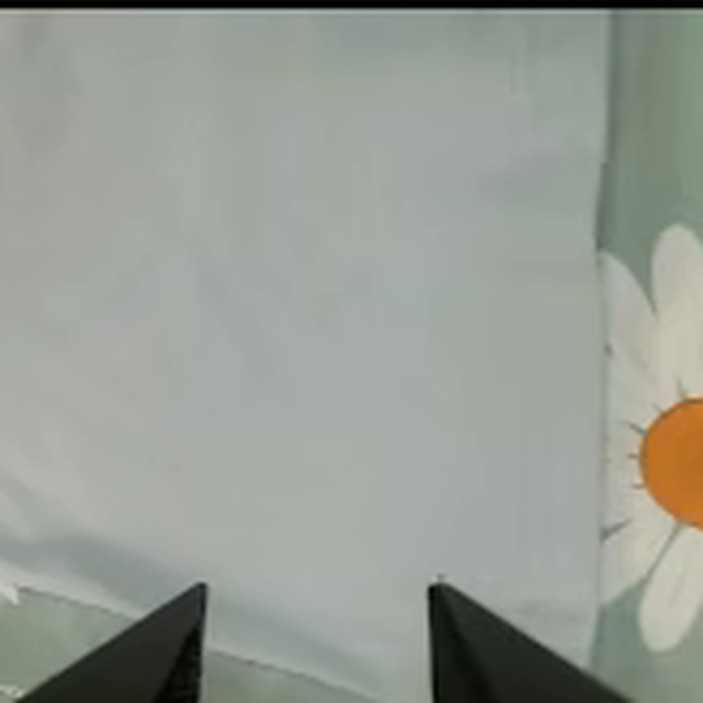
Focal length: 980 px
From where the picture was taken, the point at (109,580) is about 37.8 centimeters away.
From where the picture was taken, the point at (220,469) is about 32.3 centimeters away.
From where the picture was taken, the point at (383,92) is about 24.3 centimeters away.
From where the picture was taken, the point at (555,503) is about 26.9 centimeters away.
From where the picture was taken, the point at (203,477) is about 32.9 centimeters away.
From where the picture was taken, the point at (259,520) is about 32.5 centimeters away.
